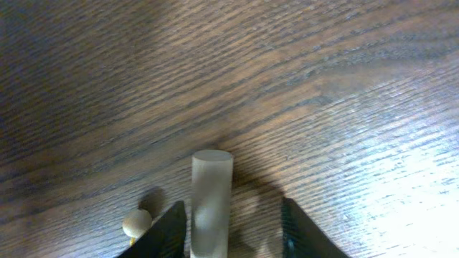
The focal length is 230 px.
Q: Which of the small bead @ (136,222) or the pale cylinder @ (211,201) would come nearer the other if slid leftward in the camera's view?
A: the pale cylinder
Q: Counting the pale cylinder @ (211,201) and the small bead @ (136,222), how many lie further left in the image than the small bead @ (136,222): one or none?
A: none
